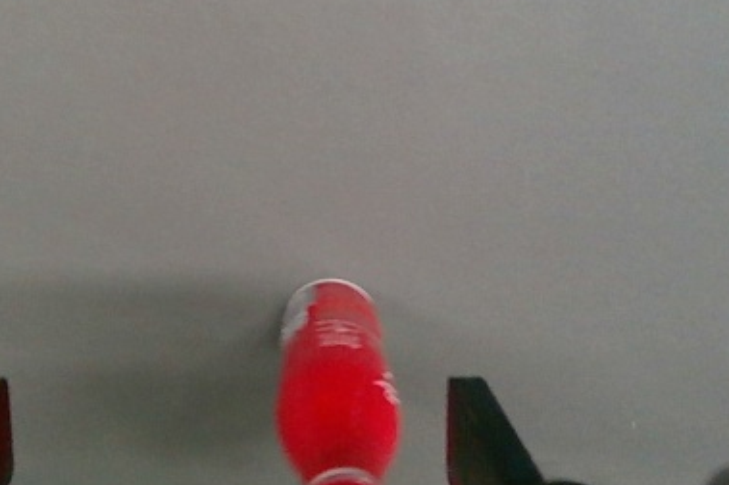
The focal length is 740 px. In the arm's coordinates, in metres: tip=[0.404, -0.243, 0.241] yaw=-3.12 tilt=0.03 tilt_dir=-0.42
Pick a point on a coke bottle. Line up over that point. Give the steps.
Coke bottle: at (335, 432)
Going straight down, the gripper lands at: (265, 184)
Gap right in the image ≈ 0.029 m
Gap up in the image ≈ -0.064 m
Image right, in the arm's axes = (cos(yaw), sin(yaw)) = (cos(-3.12), sin(-3.12)) = (-1.000, -0.022)
Image up, in the arm's axes = (-sin(yaw), cos(yaw)) = (0.022, -1.000)
Move = gap right × image right + gap up × image up = 0.029 × (-1.000, -0.022) + (-0.064) × (0.022, -1.000) = (-0.030, 0.063) m
Target = tip + move = (0.404, -0.243) + (-0.030, 0.063) = (0.374, -0.180) m
Distance to move = √((-0.030)² + 0.063²) = 0.070 m
Lined up before the move (within 0.02 m)? 0.070 ≥ 0.02, so no
